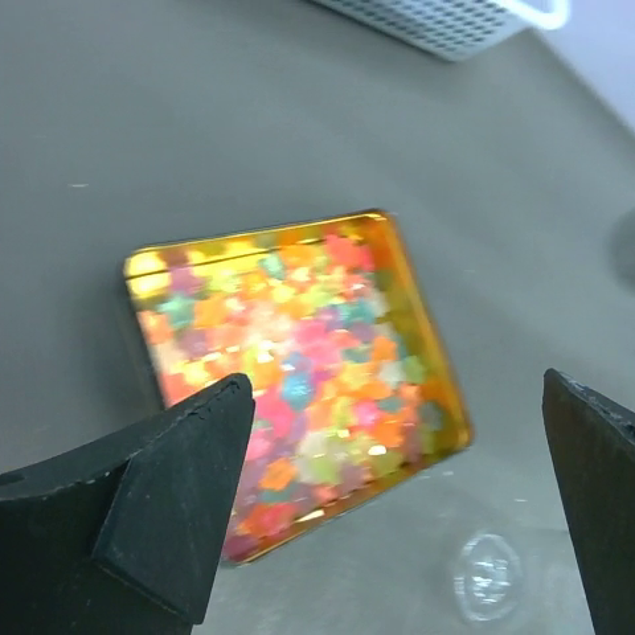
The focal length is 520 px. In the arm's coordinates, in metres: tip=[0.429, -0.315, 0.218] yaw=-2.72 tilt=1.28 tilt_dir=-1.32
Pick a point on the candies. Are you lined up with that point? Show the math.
Candies: pixel (293, 371)
Where the gripper would land if lowered vertically: (236, 452)
Offset right in the picture ≈ 0.026 m
Offset up in the picture ≈ 0.051 m
Picture right, in the arm's axes = (cos(yaw), sin(yaw)) = (cos(-2.72), sin(-2.72)) = (-0.912, -0.409)
Picture up, in the arm's axes = (-sin(yaw), cos(yaw)) = (0.409, -0.912)
Move = offset right × picture right + offset up × picture up = 0.026 × (-0.912, -0.409) + 0.051 × (0.409, -0.912) = (-0.003, -0.057) m
New position = tip + move = (0.429, -0.315) + (-0.003, -0.057) = (0.426, -0.372) m
Distance to move = √((-0.003)² + (-0.057)²) = 0.057 m
Lined up (within 0.02 m)? 0.057 ≥ 0.02, so no
